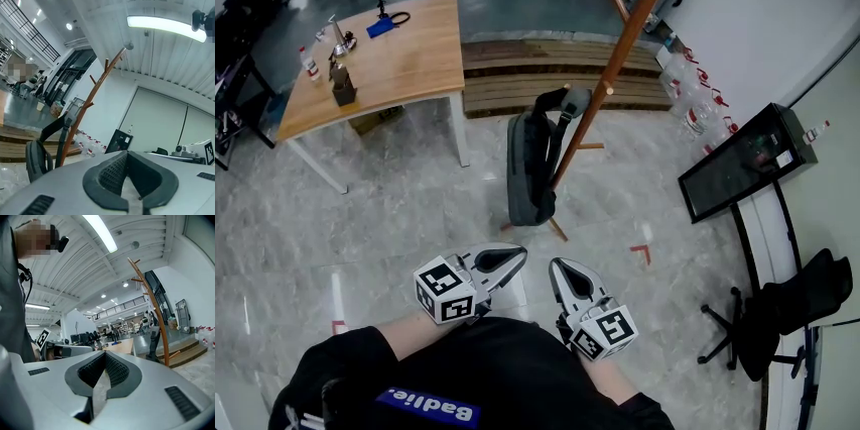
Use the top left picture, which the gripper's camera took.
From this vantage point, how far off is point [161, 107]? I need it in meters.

Roughly 1.97 m from the viewpoint.

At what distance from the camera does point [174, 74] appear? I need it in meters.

Estimated at 1.52 m.

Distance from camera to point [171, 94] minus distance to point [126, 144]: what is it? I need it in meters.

I'd say 0.50 m.

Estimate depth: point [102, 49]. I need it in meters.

Close to 2.07 m.

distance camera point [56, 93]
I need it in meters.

It's 4.34 m away.

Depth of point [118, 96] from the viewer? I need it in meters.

It's 2.45 m away.

